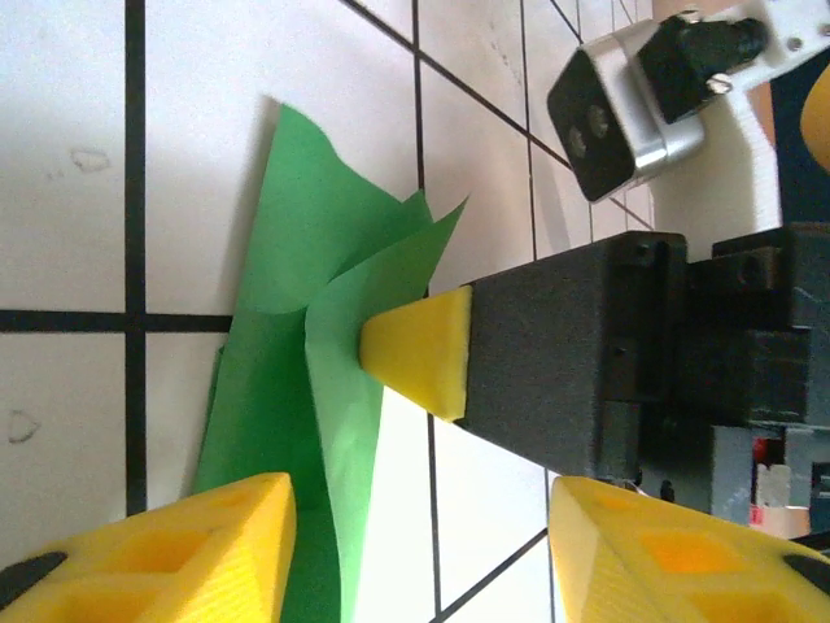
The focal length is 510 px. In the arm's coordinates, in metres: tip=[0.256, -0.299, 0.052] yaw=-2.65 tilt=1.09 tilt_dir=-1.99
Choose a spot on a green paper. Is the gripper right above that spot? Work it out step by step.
Green paper: at (327, 223)
Spot straight below the gripper: (258, 474)
Offset right in the picture: about 0.021 m
Offset up in the picture: about 0.065 m
Picture right, in the arm's axes = (cos(yaw), sin(yaw)) = (cos(-2.65), sin(-2.65)) = (-0.882, -0.472)
Picture up, in the arm's axes = (-sin(yaw), cos(yaw)) = (0.472, -0.882)
Move = offset right * picture right + offset up * picture up = 0.021 * (-0.882, -0.472) + 0.065 * (0.472, -0.882) = (0.012, -0.067) m
New position = tip + move = (0.256, -0.299) + (0.012, -0.067) = (0.268, -0.366) m
Distance to move = sqrt(0.012^2 + (-0.067)^2) = 0.068 m
Lined up (within 0.02 m)? 0.068 >= 0.02, so no
